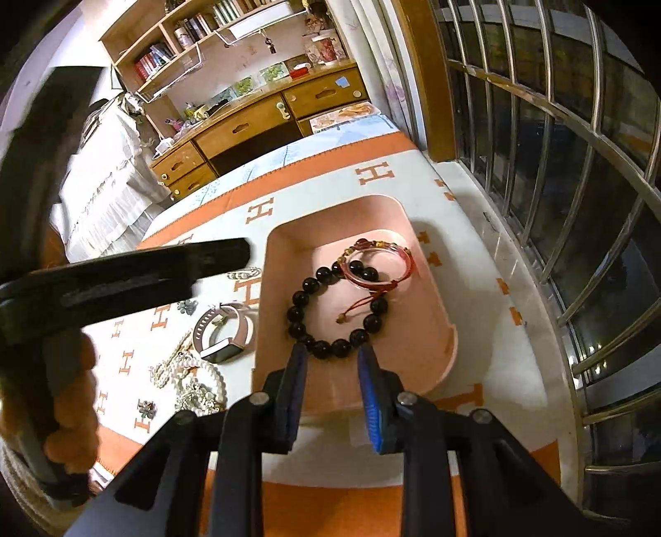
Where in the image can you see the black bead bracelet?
(330, 313)

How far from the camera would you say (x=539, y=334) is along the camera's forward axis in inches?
16.40

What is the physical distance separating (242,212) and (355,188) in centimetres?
18.7

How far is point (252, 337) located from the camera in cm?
23.7

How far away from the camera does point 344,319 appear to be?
0.208m

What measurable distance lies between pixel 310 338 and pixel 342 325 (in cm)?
2.8

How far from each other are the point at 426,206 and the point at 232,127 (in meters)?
1.099

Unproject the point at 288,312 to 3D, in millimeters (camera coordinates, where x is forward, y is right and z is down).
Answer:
(220, -38, 24)

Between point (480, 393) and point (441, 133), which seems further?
point (441, 133)

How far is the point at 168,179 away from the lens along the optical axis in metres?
1.110

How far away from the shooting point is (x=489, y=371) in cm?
14.7

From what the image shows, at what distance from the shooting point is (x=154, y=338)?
293 mm

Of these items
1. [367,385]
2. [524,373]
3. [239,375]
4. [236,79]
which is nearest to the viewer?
[367,385]

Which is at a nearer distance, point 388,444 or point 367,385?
point 388,444

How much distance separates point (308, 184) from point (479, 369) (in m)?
0.323

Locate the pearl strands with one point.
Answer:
(194, 380)

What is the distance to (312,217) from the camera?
9.30 inches

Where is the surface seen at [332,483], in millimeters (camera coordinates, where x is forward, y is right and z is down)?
(141, 1, 143)

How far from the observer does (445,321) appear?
0.443 feet
